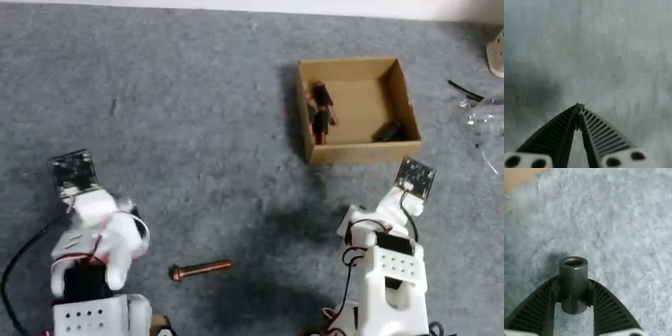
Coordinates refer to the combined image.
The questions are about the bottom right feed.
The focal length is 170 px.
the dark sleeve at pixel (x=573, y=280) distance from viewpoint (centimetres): 10.8
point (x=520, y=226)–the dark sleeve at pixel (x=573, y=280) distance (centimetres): 7.3
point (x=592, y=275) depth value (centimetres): 13.6
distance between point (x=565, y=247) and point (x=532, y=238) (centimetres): 2.9
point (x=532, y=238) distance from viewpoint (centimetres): 14.3
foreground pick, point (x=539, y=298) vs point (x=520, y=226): point (x=539, y=298)
